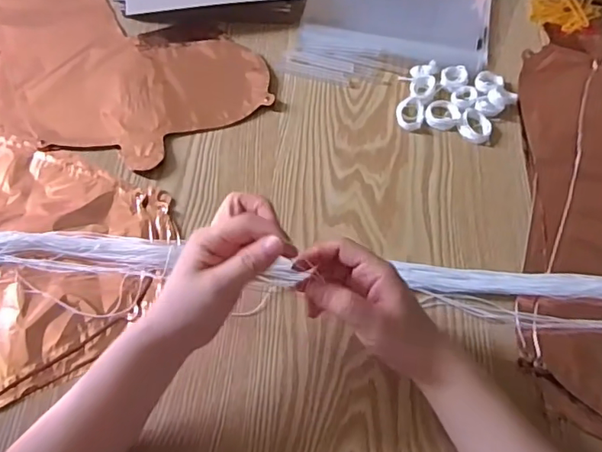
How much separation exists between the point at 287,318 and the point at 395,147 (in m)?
0.21

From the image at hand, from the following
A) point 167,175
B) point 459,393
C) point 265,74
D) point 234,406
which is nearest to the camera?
point 459,393

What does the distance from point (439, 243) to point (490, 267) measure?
50mm

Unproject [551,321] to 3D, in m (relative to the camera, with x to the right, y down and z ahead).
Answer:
(0.213, 0.083, 0.476)

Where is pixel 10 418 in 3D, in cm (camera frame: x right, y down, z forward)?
(-23.7, 15.7, 41.5)

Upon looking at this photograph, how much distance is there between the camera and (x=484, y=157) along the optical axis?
21.85 inches

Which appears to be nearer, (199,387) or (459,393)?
(459,393)

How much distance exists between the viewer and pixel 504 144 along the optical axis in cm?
56.1

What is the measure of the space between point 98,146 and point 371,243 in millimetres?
289

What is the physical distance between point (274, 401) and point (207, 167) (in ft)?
0.77

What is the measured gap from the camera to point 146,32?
60.9 cm

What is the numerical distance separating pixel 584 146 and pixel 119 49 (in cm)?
50.1

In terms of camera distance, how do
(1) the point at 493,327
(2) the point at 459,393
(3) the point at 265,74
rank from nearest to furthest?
(2) the point at 459,393, (1) the point at 493,327, (3) the point at 265,74

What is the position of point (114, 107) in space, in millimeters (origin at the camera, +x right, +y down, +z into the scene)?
(-197, -125, 554)

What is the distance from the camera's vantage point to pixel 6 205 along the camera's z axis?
0.50 metres

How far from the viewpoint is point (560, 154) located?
55.5 cm

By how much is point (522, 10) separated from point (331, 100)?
0.26 meters

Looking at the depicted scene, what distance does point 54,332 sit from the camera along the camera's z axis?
1.440 feet

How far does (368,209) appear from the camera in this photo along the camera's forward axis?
1.702 ft

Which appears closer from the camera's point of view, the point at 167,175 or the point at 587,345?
the point at 587,345

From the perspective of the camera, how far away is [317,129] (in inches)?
21.90

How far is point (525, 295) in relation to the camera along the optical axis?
0.49 meters

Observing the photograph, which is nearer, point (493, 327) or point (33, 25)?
point (493, 327)
